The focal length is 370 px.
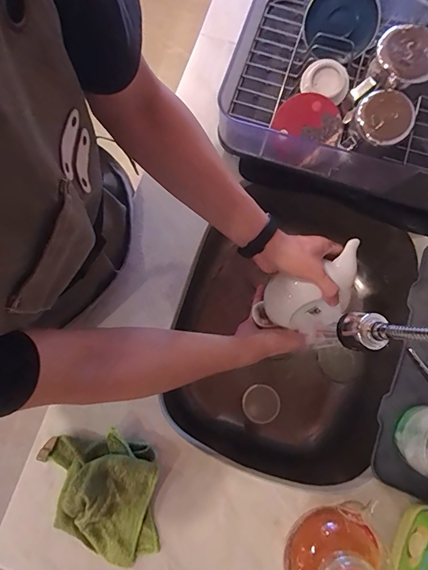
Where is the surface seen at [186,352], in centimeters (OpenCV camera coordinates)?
(-3.4, 8.2, 45.5)

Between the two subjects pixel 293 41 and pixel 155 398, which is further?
pixel 293 41

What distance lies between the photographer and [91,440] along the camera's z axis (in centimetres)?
51.8

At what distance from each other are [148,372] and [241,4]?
689mm

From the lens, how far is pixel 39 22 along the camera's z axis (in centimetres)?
24.8

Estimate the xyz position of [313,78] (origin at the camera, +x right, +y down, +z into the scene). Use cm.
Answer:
(14.6, -30.5, 54.9)

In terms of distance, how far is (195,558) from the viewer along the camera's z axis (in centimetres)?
49.7

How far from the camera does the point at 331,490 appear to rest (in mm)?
516

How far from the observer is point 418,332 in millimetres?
380

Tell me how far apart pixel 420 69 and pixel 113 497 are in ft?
2.238

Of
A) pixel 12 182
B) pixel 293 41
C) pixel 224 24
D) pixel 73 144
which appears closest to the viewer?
pixel 12 182

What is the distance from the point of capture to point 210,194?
18.09 inches

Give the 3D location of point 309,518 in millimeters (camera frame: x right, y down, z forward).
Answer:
(126, 309, 492)

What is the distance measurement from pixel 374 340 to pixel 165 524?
0.369 meters

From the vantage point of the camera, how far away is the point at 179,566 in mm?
493

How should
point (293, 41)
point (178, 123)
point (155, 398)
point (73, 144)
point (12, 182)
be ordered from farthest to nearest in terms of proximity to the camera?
point (293, 41)
point (155, 398)
point (178, 123)
point (73, 144)
point (12, 182)

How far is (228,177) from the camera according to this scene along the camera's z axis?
0.464 meters

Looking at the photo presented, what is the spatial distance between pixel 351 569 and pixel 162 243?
0.489m

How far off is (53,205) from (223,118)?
1.192 feet

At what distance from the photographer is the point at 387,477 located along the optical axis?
51.5 cm

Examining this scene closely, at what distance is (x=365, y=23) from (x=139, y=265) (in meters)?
0.501

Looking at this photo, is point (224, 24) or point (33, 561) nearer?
point (33, 561)

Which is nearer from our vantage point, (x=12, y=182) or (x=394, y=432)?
(x=12, y=182)
